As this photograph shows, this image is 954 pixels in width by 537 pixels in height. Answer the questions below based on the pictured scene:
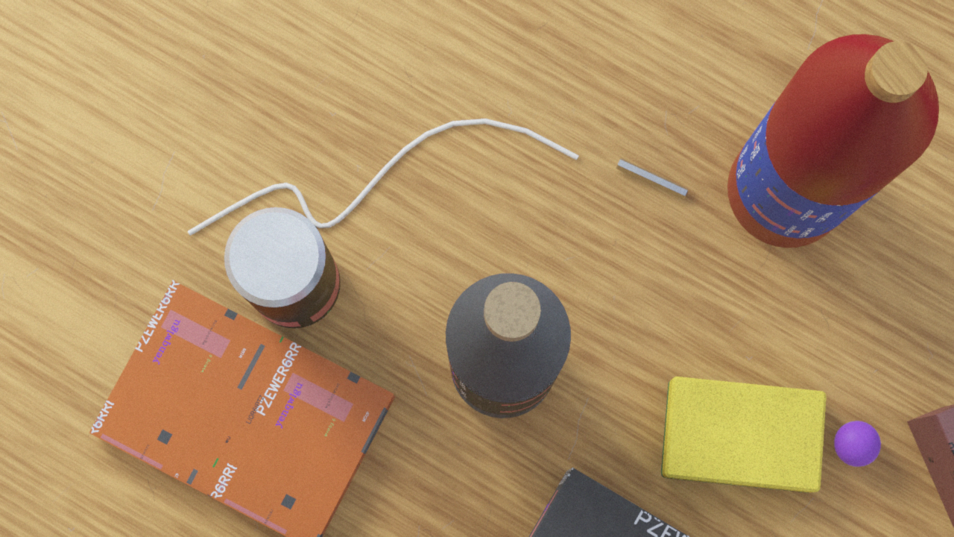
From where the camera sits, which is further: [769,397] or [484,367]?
[769,397]

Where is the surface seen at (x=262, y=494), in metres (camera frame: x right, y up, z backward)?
(-0.150, -0.157, -1.095)

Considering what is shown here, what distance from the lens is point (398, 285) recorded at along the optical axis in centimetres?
114.1

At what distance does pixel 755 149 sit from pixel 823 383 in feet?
0.65

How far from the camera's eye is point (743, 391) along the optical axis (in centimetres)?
110.2

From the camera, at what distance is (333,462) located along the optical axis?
1.10 m

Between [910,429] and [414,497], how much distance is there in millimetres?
358

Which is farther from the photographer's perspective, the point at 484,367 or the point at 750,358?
the point at 750,358

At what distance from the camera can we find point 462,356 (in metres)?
0.93

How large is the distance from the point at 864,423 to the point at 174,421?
0.48 meters

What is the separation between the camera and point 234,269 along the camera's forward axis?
1.02 meters

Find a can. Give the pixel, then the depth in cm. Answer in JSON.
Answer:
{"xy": [282, 267], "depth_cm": 102.0}

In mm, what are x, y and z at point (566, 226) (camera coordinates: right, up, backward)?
(66, 31, -1148)

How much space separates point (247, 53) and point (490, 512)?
15.06 inches

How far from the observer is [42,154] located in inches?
45.54

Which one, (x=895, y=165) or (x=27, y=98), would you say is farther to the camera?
(x=27, y=98)

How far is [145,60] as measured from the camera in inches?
45.99

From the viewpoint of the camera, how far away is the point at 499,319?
834 millimetres
